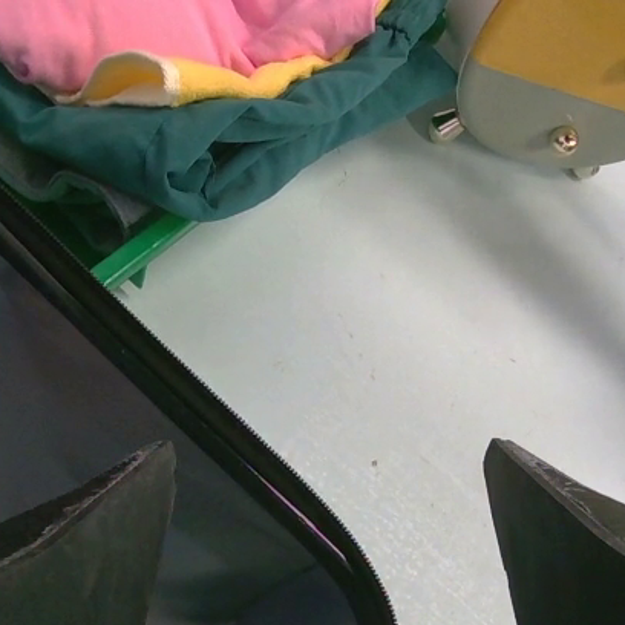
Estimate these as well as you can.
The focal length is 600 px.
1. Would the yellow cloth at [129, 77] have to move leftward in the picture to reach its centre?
No.
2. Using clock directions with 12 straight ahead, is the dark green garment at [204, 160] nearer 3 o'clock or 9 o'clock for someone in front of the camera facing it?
3 o'clock.
